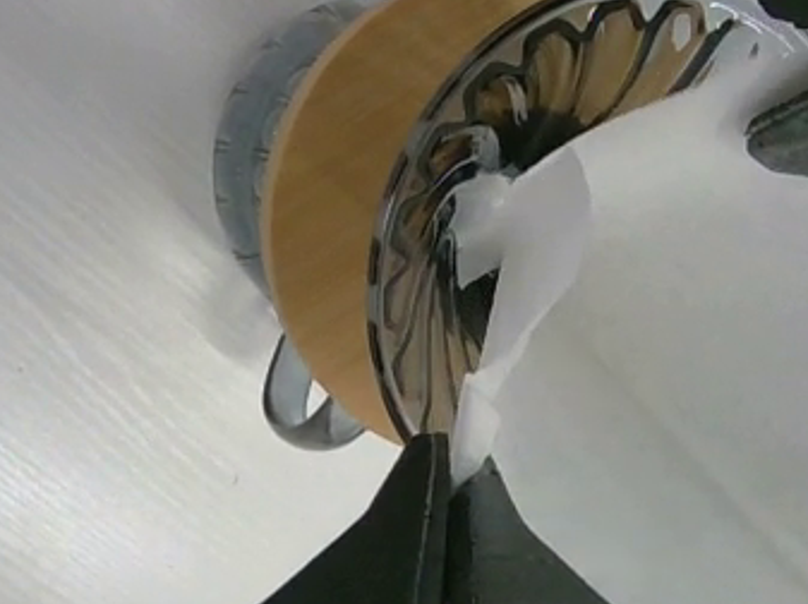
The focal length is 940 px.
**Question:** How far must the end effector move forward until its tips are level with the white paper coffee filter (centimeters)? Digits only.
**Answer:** 2.7

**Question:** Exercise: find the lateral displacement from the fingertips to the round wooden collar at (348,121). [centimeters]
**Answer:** left 2.2

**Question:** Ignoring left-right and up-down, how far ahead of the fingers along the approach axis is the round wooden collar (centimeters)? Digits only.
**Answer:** 8.5

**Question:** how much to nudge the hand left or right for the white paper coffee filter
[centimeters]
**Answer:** right 5.1

